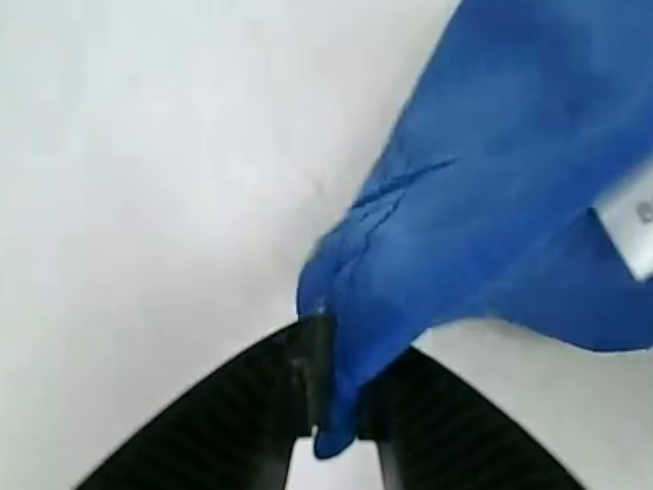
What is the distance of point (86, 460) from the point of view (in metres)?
0.359

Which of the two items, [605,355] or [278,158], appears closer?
[605,355]

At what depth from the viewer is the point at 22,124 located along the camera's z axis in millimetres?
402

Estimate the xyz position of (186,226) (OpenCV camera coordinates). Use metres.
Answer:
(-0.064, -0.008, 0.350)

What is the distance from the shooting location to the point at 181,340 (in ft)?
1.128

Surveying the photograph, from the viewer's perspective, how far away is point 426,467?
0.101 meters

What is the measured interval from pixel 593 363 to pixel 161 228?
0.201 metres

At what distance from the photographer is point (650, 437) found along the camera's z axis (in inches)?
9.94

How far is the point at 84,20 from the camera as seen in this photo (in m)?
0.391

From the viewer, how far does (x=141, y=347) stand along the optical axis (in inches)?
13.90

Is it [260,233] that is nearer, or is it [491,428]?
[491,428]

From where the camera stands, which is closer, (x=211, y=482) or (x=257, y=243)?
(x=211, y=482)

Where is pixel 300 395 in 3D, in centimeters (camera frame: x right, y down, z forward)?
(-0.4, 2.4, 12.2)

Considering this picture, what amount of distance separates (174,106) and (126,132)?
30 mm

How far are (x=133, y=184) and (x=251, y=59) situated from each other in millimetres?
83

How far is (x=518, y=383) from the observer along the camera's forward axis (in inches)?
10.80

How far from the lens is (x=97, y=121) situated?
380 millimetres

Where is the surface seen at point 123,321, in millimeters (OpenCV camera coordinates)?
(-94, 36, 360)

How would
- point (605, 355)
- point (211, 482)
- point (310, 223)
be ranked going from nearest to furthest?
point (211, 482), point (605, 355), point (310, 223)

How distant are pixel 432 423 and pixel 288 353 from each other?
2.8 cm

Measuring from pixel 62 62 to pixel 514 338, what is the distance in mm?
267

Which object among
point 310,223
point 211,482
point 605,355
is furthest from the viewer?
point 310,223

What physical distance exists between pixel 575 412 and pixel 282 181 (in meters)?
0.153
